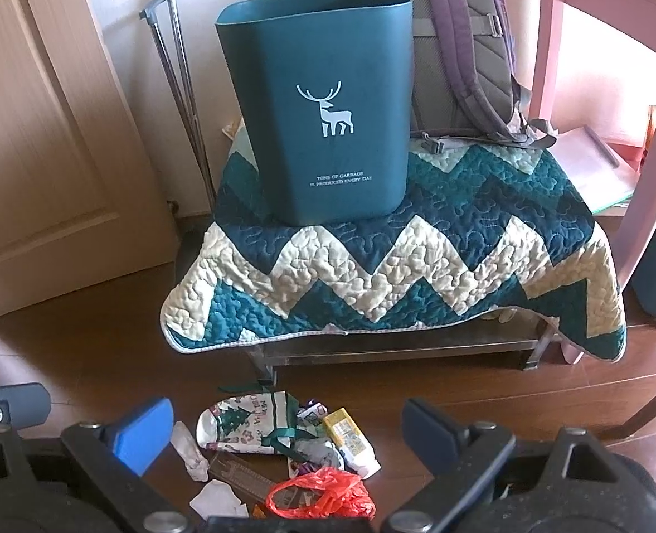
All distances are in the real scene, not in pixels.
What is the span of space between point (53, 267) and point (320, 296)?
0.865 meters

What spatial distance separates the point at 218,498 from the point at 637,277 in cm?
113.0

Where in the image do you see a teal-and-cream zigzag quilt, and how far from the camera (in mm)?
(399,267), 554 mm

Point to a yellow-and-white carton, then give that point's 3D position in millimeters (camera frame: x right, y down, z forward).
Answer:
(349, 440), at (41, 301, 675)

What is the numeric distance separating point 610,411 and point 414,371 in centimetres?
45.8

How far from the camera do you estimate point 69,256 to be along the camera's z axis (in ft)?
3.233

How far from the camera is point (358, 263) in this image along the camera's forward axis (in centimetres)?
54.9

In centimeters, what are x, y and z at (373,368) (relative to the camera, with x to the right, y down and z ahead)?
(9.4, 20.8, 82.7)

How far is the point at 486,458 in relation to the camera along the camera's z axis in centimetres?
7.3

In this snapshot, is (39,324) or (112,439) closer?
(112,439)

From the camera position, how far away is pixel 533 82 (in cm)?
80.0

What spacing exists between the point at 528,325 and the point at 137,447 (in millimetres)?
788

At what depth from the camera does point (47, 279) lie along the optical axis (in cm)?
100.4

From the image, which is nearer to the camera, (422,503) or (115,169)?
(422,503)

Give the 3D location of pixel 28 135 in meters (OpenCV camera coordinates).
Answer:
(-0.676, -0.325, 0.732)

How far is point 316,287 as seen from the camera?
22.70 inches

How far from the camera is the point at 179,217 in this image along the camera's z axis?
3.666 feet

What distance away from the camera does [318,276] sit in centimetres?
56.3

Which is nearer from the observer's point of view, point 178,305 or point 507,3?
point 178,305
